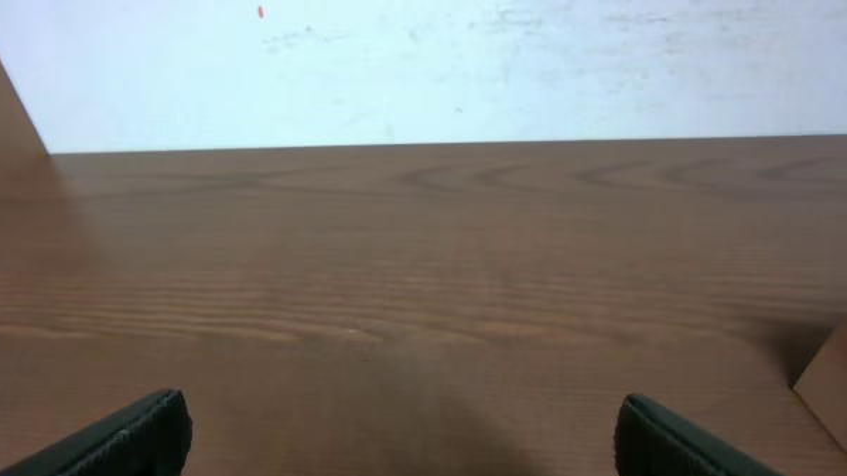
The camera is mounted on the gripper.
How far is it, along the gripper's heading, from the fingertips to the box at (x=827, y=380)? About 0.125m
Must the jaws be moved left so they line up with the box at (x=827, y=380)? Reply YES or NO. NO
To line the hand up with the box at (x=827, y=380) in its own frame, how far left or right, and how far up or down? 0.238m right; 0.101m down
